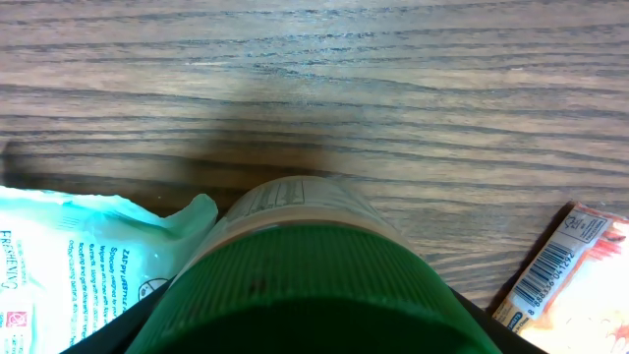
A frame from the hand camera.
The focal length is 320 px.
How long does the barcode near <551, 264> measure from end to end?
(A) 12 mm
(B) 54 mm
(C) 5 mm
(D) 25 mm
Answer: (D)
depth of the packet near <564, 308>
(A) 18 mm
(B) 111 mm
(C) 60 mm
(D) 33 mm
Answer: (B)
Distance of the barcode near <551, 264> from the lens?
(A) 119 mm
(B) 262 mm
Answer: (A)
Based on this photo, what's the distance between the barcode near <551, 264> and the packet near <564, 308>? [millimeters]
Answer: 16 mm
